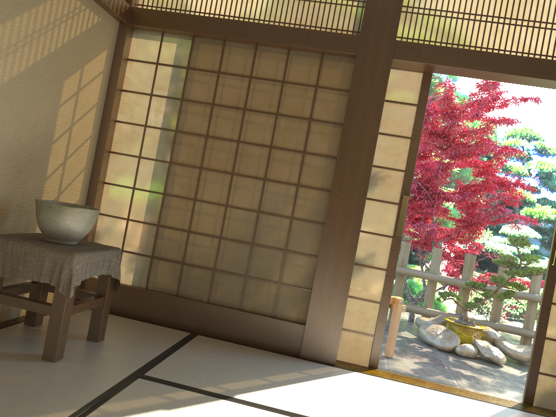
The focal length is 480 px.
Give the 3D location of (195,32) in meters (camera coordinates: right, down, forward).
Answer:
(-0.63, -1.34, 3.67)

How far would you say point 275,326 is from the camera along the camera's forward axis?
3.54 meters

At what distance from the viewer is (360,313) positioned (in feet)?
11.8

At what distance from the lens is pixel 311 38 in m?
3.53

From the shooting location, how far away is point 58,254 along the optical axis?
8.37ft

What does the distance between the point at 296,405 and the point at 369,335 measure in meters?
1.17

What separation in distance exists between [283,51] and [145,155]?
4.39 feet

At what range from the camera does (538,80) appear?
3319 mm

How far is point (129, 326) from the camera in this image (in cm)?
343

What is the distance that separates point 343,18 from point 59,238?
2.49 meters

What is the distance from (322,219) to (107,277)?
60.8 inches

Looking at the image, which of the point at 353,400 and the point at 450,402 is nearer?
the point at 353,400

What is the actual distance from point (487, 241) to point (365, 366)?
264 inches

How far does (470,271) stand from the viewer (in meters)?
5.93

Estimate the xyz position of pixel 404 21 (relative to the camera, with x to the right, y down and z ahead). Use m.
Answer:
(0.93, -1.36, 3.51)

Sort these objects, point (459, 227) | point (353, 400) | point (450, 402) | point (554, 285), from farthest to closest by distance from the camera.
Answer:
point (459, 227), point (554, 285), point (450, 402), point (353, 400)

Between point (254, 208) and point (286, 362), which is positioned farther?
point (254, 208)

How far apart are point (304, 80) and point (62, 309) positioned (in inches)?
89.7

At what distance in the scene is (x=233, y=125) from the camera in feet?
12.1

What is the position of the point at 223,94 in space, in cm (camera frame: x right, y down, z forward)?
(-42, -88, 371)

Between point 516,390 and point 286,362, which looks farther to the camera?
point 516,390

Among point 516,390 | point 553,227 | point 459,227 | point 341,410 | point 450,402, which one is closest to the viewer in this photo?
point 341,410

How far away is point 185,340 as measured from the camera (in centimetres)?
336
